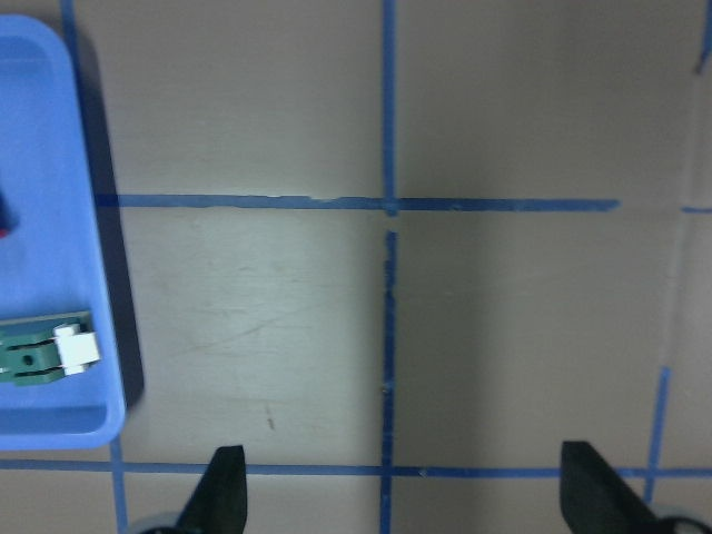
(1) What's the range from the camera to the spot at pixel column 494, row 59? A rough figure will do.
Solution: 0.39 m
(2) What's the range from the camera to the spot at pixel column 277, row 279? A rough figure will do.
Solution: 0.43 m
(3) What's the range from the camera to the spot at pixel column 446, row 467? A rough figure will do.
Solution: 0.47 m
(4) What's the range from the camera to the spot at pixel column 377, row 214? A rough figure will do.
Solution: 0.42 m
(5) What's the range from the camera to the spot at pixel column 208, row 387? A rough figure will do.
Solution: 0.45 m
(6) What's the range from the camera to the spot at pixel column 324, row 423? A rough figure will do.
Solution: 0.46 m
